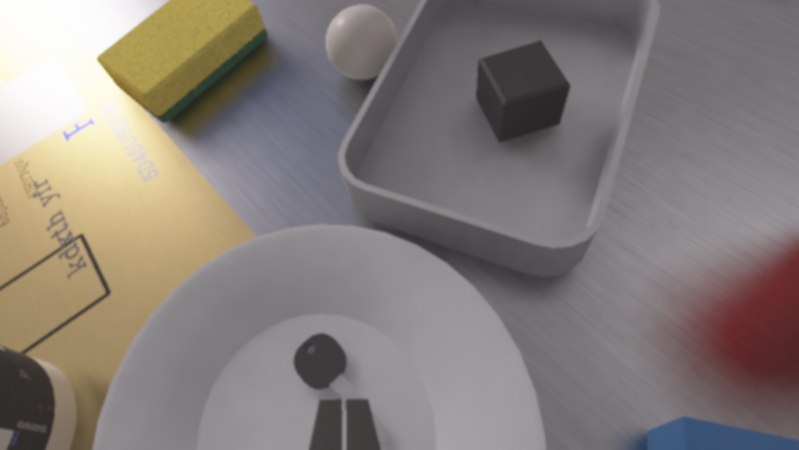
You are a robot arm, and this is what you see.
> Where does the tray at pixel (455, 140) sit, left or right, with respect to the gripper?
Right
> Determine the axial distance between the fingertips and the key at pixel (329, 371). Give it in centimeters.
7.7 cm
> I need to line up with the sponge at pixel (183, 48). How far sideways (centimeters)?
9.2 cm to the left
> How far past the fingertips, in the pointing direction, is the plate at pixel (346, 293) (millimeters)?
95 mm
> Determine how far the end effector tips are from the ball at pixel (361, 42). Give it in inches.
7.7 in
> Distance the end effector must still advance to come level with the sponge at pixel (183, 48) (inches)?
7.4 in
